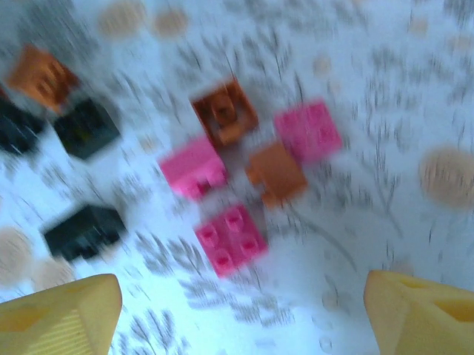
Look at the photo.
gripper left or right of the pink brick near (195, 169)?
Right
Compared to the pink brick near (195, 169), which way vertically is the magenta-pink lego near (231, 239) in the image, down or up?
Down
